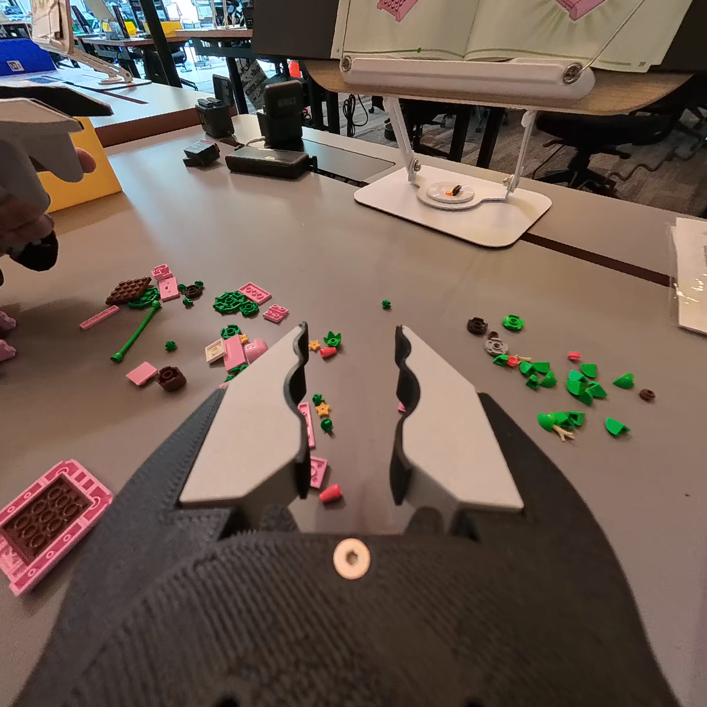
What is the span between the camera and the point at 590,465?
0.172 meters

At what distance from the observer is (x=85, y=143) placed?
0.398 m

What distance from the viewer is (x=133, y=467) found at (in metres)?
0.180

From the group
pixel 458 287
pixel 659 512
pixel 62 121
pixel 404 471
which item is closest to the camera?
pixel 404 471

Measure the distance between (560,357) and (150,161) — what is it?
28.18 inches

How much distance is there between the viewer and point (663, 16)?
0.191 metres

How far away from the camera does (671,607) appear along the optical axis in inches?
5.20

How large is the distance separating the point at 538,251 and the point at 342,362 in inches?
9.98

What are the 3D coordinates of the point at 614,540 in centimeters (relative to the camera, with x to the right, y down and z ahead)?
(13.1, 9.4, 14.9)

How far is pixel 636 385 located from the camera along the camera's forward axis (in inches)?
8.13

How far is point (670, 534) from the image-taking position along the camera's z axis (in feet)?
0.490

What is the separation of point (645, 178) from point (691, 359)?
2.936m

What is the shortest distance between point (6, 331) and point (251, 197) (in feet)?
1.016

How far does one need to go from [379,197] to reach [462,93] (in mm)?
167

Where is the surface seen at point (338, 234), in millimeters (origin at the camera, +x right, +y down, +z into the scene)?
(-18, -143, 356)

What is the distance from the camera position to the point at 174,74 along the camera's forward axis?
1.253 metres

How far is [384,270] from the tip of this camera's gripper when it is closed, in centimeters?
17.0

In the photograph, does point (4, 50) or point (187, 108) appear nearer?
point (187, 108)

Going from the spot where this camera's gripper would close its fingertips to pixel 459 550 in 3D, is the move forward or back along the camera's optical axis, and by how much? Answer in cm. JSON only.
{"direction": "back", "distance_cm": 10.2}

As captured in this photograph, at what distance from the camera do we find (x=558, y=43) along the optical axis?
21.4cm

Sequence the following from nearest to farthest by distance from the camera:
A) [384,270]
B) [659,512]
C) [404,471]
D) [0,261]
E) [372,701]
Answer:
1. [372,701]
2. [404,471]
3. [659,512]
4. [384,270]
5. [0,261]

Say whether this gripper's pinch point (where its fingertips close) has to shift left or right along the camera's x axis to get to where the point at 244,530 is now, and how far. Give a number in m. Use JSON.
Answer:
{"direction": "left", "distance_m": 0.024}

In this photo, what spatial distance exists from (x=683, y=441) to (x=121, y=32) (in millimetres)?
5153

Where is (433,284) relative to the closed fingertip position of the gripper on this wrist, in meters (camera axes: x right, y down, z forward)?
(0.078, -0.053, 0.135)

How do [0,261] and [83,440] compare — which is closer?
[83,440]

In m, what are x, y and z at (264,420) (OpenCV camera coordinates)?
(-0.025, 0.018, 0.082)

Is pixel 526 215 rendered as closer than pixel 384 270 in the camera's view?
No
